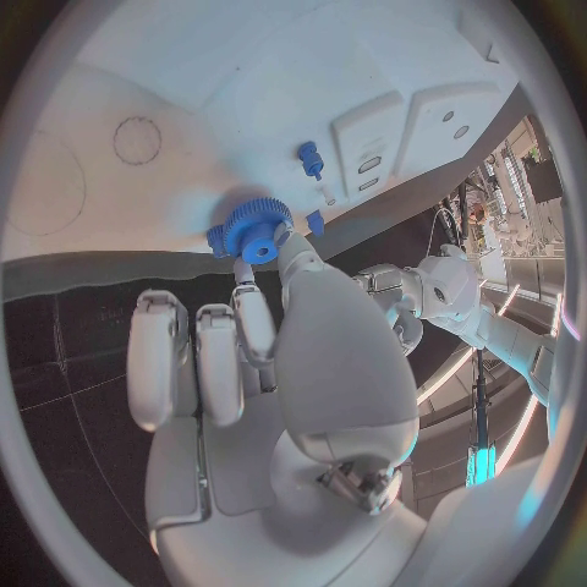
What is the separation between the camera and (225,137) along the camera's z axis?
0.07 metres

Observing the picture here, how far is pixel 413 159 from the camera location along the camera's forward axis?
13.0 cm

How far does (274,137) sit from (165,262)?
15.2 centimetres

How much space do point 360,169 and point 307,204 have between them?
0.07m

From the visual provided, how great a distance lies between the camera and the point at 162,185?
7.2 centimetres

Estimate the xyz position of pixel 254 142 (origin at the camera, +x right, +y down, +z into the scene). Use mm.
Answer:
(-19, -71, 80)

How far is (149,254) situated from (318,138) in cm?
16.5

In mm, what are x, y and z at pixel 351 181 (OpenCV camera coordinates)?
(65, -91, 145)

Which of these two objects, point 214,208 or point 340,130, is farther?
point 214,208

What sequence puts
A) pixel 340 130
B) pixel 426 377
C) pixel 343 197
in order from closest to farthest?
pixel 340 130 < pixel 343 197 < pixel 426 377

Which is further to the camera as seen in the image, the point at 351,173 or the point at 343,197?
the point at 343,197

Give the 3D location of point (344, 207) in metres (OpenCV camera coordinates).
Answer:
(0.083, -0.102, 0.223)

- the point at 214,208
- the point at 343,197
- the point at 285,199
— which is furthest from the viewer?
the point at 343,197

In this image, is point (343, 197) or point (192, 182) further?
point (343, 197)

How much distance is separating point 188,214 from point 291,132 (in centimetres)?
8.8

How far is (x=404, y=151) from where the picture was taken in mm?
114

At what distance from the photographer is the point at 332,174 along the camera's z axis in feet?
0.45

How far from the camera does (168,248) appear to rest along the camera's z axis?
13.1 centimetres

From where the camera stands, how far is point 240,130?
6.8 centimetres

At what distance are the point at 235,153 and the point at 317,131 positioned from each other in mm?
54

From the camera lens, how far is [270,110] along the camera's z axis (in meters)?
0.06

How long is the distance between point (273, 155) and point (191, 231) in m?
0.09

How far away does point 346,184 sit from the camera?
0.489ft
